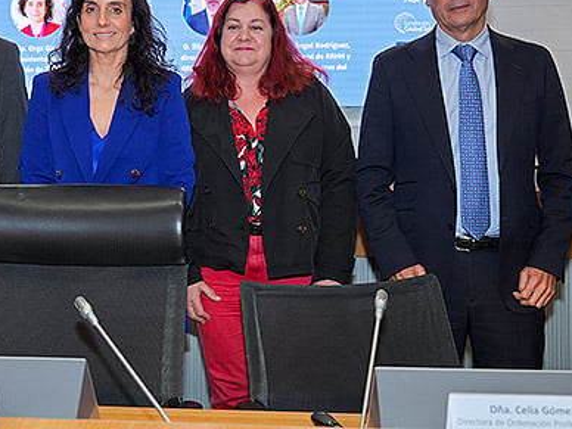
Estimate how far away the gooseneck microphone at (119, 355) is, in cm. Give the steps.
Edges: (76, 296), (165, 422)
True span across the view ≈ 24.5 cm
Span in pixels = √((165 - 76)² + (422 - 296)²) = 154 px
Focal length ≈ 920 px
Distance = focal length · true span / span in pixels = 920 · 24.5 / 154 = 146.4 cm
